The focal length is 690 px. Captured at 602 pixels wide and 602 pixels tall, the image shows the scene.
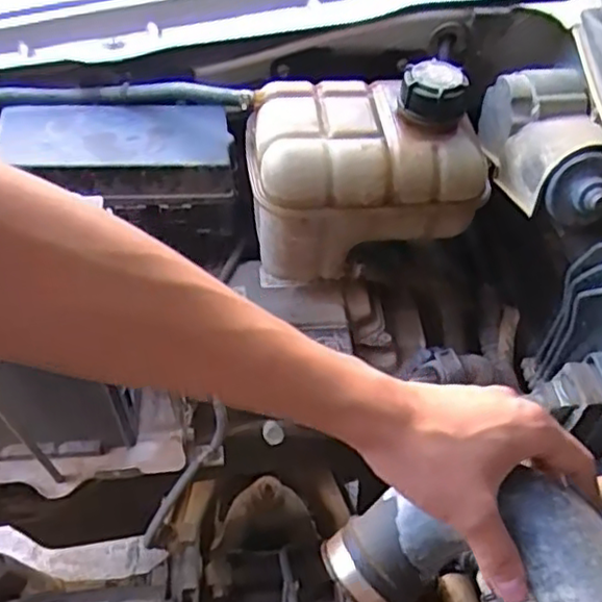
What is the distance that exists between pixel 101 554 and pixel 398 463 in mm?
1107

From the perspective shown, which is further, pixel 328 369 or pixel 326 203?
pixel 326 203

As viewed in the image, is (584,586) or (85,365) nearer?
(85,365)

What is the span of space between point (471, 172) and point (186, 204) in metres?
0.25

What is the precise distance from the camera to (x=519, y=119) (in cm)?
60.3

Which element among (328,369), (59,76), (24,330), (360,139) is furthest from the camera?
(59,76)

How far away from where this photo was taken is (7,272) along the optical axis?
0.885 feet

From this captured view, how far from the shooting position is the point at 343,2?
644 millimetres

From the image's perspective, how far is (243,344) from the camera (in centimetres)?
32.2

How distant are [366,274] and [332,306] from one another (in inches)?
1.79

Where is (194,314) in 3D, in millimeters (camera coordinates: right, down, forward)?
(-48, 6, 308)

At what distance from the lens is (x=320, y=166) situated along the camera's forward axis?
21.96 inches

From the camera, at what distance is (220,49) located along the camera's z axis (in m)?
0.63

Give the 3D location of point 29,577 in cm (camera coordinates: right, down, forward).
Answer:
(-35.4, 36.0, 89.7)

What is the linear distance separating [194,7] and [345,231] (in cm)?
26.0

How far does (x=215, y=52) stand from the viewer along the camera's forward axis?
0.64 metres

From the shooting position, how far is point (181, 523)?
824mm

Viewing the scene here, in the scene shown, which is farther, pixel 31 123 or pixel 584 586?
pixel 31 123

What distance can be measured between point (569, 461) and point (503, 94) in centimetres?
35.0

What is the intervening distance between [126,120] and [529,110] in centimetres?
35.6

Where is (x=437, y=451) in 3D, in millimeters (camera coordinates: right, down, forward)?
(70, 77, 359)

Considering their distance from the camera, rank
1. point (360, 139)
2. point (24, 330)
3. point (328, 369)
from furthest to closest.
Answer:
point (360, 139)
point (328, 369)
point (24, 330)

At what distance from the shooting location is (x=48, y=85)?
2.043 feet
